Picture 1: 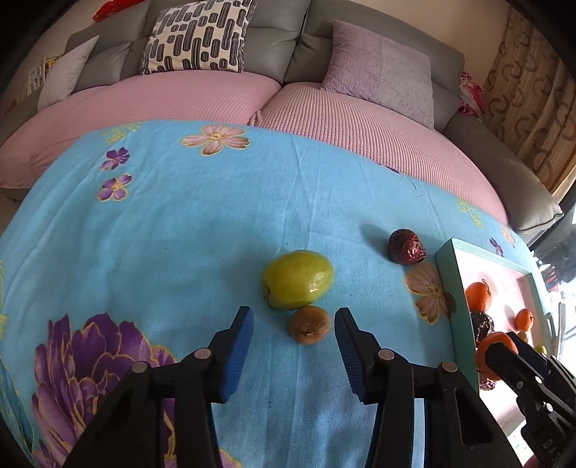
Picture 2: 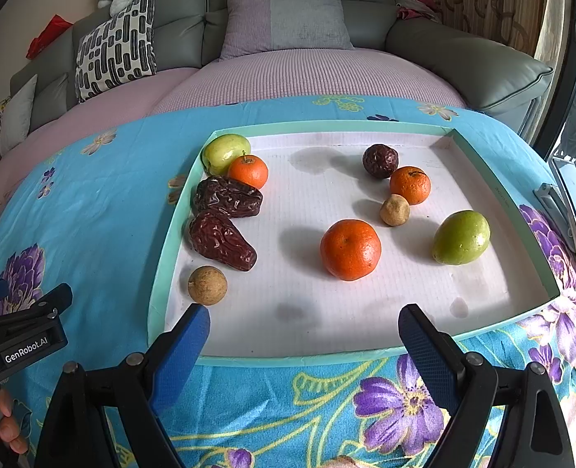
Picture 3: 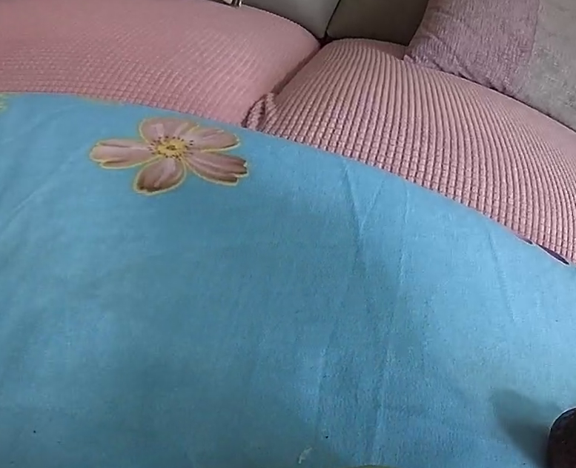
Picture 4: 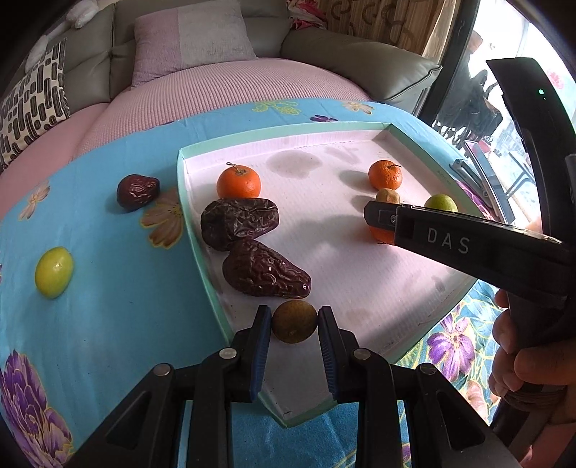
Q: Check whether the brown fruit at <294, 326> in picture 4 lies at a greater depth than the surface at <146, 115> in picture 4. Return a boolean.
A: False
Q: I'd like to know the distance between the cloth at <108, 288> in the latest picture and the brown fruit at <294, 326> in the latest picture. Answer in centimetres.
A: 14.7 cm.
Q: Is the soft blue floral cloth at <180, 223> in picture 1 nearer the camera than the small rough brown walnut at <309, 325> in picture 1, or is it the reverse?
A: The small rough brown walnut.
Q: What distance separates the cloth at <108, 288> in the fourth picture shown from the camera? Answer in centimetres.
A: 12.8 cm.
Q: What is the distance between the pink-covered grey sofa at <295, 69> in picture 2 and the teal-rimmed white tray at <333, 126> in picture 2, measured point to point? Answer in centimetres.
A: 31.8 cm.
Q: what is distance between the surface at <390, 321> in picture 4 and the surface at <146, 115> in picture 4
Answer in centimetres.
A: 48.0 cm.
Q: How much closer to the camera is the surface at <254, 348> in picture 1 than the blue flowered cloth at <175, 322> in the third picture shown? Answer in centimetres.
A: 3.4 cm.
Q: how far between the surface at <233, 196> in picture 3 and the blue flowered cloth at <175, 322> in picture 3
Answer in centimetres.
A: 8.6 cm.
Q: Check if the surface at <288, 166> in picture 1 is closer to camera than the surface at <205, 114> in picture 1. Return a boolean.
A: True
